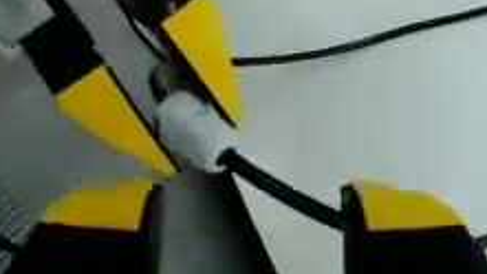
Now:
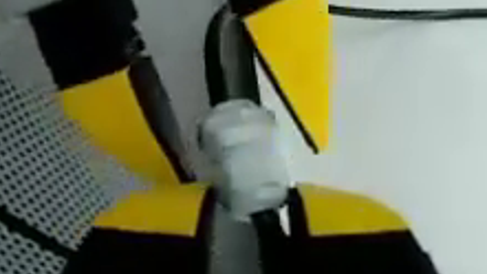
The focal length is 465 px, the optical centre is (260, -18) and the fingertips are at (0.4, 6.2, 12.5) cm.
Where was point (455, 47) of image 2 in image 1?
[381, 63]
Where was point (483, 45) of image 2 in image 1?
[406, 55]
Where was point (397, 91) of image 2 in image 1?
[338, 112]
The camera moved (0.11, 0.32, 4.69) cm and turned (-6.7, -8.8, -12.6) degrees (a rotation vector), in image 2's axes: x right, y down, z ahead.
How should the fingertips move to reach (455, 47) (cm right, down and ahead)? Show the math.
Same point in image 1: (381, 63)
Lens distortion: too large to triangulate
Estimated depth ≈ 27.9 cm
Right of the camera ≈ 12.6 cm
Down from the camera ≈ 4.2 cm
Offset = (right, down, depth) − fingertips = (12.6, 4.2, 27.9) − (0.4, 6.2, 12.5) = (12.2, -2.0, 15.4) cm
If I closed now, would that point be between the fingertips? no
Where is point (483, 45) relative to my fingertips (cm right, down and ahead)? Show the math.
Same point in image 1: (406, 55)
Lens distortion: too large to triangulate
Estimated depth ≈ 27.5 cm
Right of the camera ≈ 14.5 cm
Down from the camera ≈ 4.0 cm
Offset = (right, down, depth) − fingertips = (14.5, 4.0, 27.5) − (0.4, 6.2, 12.5) = (14.1, -2.2, 15.0) cm
If I closed now, would that point be between the fingertips? no
